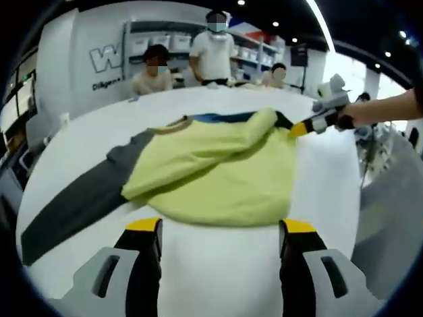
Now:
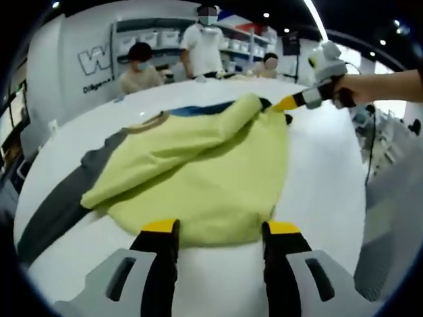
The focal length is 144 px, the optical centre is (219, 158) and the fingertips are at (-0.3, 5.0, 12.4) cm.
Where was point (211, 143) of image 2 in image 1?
[239, 148]
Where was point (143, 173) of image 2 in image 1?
[184, 169]
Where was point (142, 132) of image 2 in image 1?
[168, 134]
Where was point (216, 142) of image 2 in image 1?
[243, 148]
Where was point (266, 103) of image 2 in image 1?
[280, 115]
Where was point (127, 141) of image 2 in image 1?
[155, 141]
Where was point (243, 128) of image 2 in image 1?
[263, 137]
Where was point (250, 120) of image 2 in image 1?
[268, 130]
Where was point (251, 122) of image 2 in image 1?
[268, 132]
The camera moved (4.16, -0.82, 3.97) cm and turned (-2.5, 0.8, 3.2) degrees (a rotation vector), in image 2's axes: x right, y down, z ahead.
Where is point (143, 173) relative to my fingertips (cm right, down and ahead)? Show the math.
Match in image 1: (184, 169)
Lens distortion: too large to triangulate
Depth: about 15.6 cm
Right of the camera: about -9.2 cm
Down from the camera: about 1.7 cm
Offset = (right, down, depth) - fingertips = (-9.2, 1.7, 15.6) - (-0.3, 5.0, 12.4) = (-8.9, -3.3, 3.2) cm
Between the fingers? no
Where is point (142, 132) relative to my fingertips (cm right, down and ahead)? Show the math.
Match in image 1: (168, 134)
Lens distortion: too large to triangulate
Depth: about 27.6 cm
Right of the camera: about -16.8 cm
Down from the camera: about -5.6 cm
Offset = (right, down, depth) - fingertips = (-16.8, -5.6, 27.6) - (-0.3, 5.0, 12.4) = (-16.5, -10.6, 15.2) cm
Between the fingers? no
